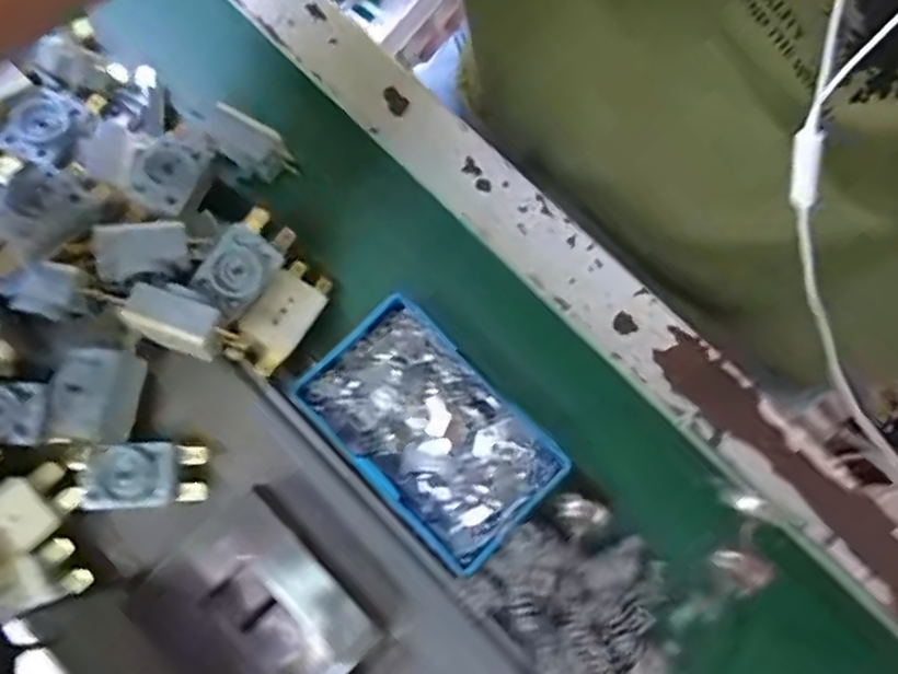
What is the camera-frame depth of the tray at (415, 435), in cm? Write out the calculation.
Edge pixels: (340, 341), (521, 522)
Real size parallel to the image plane ≈ 11.9 cm
Size in the image = √((521 - 340)² + (522 - 341)²) = 256 px
Focal length ≈ 730 px
Distance = focal length · real size / size in the image = 730 · 11.9 / 256 = 33.9 cm
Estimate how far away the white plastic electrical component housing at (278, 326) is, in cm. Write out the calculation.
Edge pixels: (324, 278), (253, 366)
Real size parallel to the image plane ≈ 5.5 cm
Size in the image = √((324 - 253)² + (366 - 278)²) = 113 px
Distance = focal length · real size / size in the image = 730 · 5.5 / 113 = 35.5 cm
